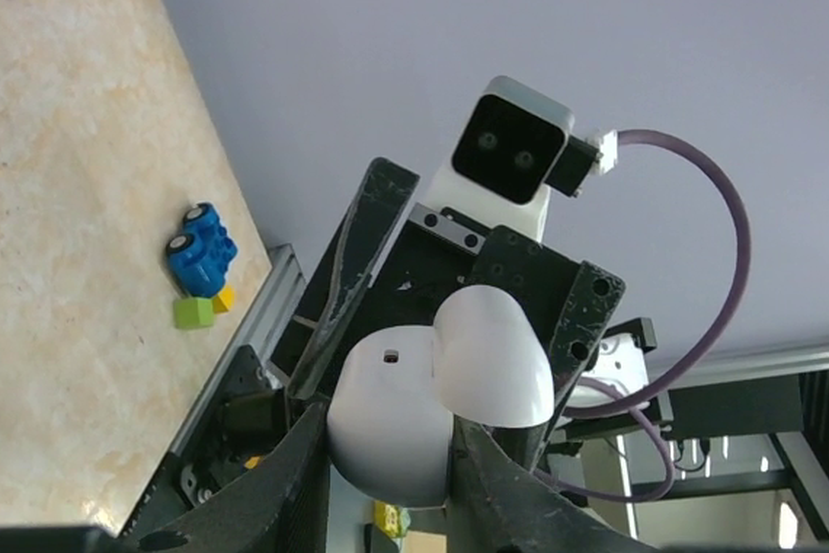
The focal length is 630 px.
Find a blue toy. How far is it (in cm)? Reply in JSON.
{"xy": [201, 252], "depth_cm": 57.0}
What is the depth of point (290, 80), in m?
0.707
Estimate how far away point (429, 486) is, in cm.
12.4
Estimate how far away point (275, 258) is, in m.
0.820
